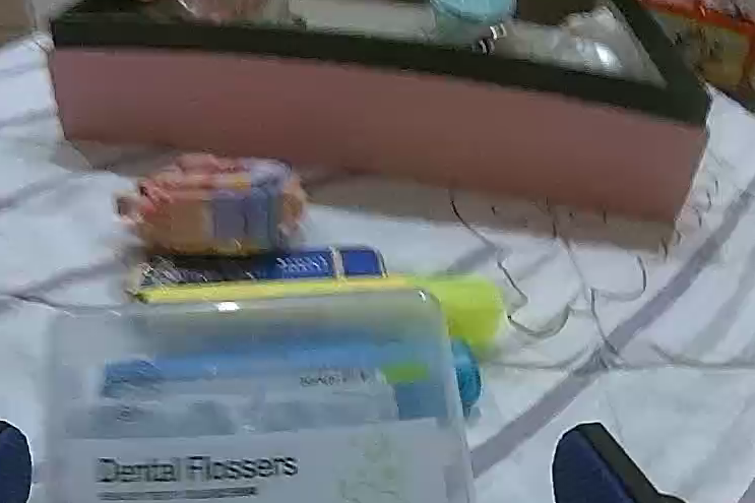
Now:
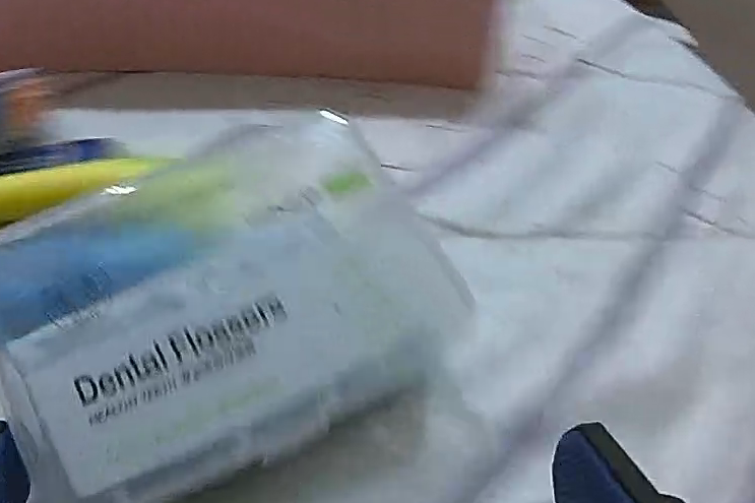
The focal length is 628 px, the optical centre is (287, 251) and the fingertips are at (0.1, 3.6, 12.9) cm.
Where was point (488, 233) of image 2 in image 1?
[694, 362]
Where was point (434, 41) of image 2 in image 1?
[645, 178]
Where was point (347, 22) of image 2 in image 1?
[574, 154]
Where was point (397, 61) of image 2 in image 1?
[609, 192]
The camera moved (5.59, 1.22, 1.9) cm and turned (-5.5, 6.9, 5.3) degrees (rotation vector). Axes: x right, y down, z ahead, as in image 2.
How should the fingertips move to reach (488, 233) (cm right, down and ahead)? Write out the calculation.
In image 1: (694, 362)
Lens distortion: too large to triangulate
Depth ≈ 16.5 cm
Right of the camera ≈ 5.5 cm
Down from the camera ≈ -0.5 cm
From the fingertips = (right, down, depth) − fingertips = (5.5, -0.5, 16.5) − (0.1, 3.6, 12.9) = (5.4, -4.1, 3.6) cm
If I closed now, would that point be between the fingertips? no
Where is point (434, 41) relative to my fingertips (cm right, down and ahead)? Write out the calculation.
In image 1: (645, 178)
Lens distortion: too large to triangulate
Depth ≈ 20.7 cm
Right of the camera ≈ 5.2 cm
Down from the camera ≈ -7.4 cm
From the fingertips = (right, down, depth) − fingertips = (5.2, -7.4, 20.7) − (0.1, 3.6, 12.9) = (5.1, -11.0, 7.8) cm
If I closed now, would that point be between the fingertips? no
